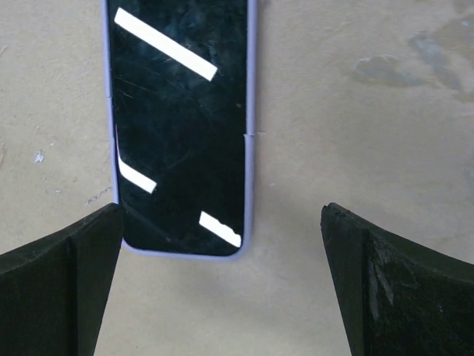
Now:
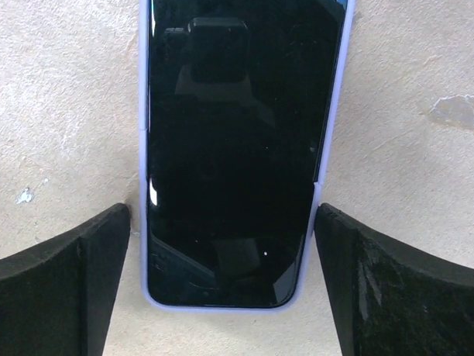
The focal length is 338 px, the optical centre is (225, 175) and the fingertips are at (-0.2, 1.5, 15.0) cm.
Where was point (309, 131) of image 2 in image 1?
[236, 92]
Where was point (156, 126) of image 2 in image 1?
[118, 94]
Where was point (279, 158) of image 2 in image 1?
[215, 117]
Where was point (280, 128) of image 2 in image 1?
[212, 91]
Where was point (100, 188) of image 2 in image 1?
[88, 149]
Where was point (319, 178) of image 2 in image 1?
[247, 131]
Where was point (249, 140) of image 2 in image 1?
[188, 102]
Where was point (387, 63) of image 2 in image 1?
[303, 33]
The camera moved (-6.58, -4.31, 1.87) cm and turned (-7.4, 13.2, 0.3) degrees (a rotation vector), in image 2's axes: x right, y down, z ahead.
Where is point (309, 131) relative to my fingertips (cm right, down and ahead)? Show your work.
In image 1: (236, 92)
Lens distortion: small
Corrected for the turn = (236, 92) rotated by (7.4, -13.2, -0.3) degrees = (155, 42)
Parallax in x = 155 - 309 = -154 px
Pixels from centre = 155 - 225 = -70 px
Depth = (focal length * move right - pixels from centre * move ahead) / parallax = (338 * (-6.58) - (-70) * 1.87) / (-154) = (-2224.04 - (-130.9)) / (-154) = -2093.14 / (-154) = 13.6 cm
Right of the camera = (x - centre x) * depth / focal length = (309 - 225) * 13.6 / 338 = 3.4 cm
Down from the camera = (y - centre y) * depth / focal length = (131 - 175) * 13.6 / 338 = -1.8 cm
Offset = (right, down, depth) - fingertips = (3.4, -1.8, 13.6) - (-0.2, 1.5, 15.0) = (3.6, -3.3, -1.4) cm
Between the fingers? no
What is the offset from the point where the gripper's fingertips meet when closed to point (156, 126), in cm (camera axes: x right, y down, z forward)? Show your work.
In image 1: (118, 94)
Lens distortion: small
Corrected for the turn = (118, 94) rotated by (7.4, -13.2, -0.3) degrees = (16, 35)
Parallax in x = 16 - 156 = -140 px
Pixels from centre = 16 - 225 = -209 px
Depth = (focal length * move right - pixels from centre * move ahead) / parallax = (338 * (-6.58) - (-209) * 1.87) / (-140) = (-2224.04 - (-390.83)) / (-140) = -1833.21 / (-140) = 13.1 cm
Right of the camera = (x - centre x) * depth / focal length = (156 - 225) * 13.1 / 338 = -2.7 cm
Down from the camera = (y - centre y) * depth / focal length = (126 - 175) * 13.1 / 338 = -1.9 cm
Offset = (right, down, depth) - fingertips = (-2.7, -1.9, 13.1) - (-0.2, 1.5, 15.0) = (-2.5, -3.4, -1.9) cm
Between the fingers? no
